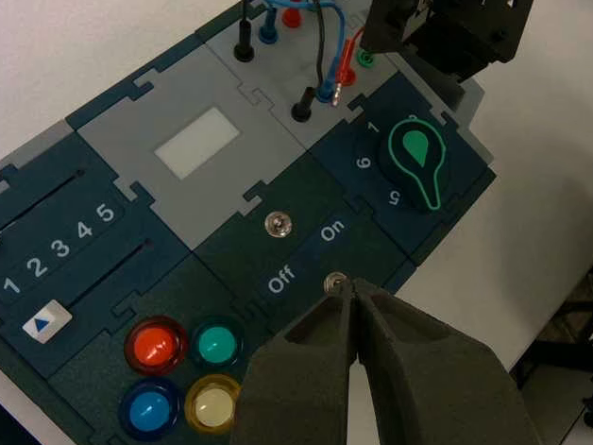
Find the distance between the surface at (x=549, y=394) and the camera. A rough figure will do.
51 cm

Not the pixel distance, the real one: how far is the surface at (x=41, y=295) from the surface at (x=441, y=182)? A rough figure will do.
26 cm

how much behind the surface at (x=41, y=295) is the surface at (x=257, y=162)
A rough figure will do.
4 cm

Which one is closer to the lens, the surface at (x=441, y=182) or the surface at (x=116, y=252), in this image?
the surface at (x=116, y=252)

